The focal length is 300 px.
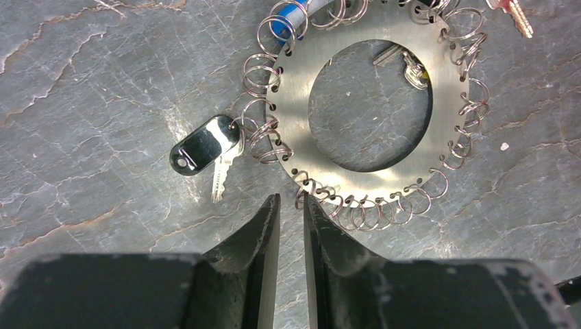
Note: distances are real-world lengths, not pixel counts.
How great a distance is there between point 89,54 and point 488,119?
0.879 feet

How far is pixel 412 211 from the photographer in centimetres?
22.7

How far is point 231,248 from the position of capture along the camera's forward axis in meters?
0.085

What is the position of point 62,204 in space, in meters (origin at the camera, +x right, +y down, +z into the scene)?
(-0.143, 0.024, 0.180)

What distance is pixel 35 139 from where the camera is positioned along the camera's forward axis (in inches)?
6.64

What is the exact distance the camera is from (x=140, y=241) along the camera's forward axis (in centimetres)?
19.4

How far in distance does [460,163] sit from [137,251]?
0.787ft

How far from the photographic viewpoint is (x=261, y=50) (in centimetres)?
18.0

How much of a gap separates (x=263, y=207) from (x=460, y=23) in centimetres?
18.4

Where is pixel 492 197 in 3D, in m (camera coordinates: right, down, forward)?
(0.161, 0.026, 0.238)

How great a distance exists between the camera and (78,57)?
0.534ft

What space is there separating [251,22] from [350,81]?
0.072 m

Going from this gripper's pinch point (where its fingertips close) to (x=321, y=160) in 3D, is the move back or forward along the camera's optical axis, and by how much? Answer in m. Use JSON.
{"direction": "forward", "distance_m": 0.051}

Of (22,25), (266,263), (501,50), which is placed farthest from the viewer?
(501,50)

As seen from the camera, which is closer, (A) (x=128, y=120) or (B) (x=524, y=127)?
(A) (x=128, y=120)

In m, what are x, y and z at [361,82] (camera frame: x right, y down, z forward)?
(0.044, -0.055, 0.196)

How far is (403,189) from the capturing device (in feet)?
0.707

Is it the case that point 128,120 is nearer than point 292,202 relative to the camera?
Yes

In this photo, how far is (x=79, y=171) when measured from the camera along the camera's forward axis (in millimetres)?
177

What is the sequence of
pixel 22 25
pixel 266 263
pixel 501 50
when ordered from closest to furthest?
pixel 266 263 → pixel 22 25 → pixel 501 50

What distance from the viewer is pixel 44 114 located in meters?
0.166

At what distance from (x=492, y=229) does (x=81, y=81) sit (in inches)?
12.36

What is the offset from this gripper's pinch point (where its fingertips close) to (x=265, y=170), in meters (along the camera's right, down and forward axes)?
(-0.018, -0.015, 0.049)

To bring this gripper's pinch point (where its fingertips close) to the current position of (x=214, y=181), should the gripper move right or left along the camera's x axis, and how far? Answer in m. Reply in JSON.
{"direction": "left", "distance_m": 0.051}

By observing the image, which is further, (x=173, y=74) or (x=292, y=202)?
(x=292, y=202)

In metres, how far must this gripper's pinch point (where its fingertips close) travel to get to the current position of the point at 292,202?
0.058

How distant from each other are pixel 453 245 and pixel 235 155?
0.191 meters
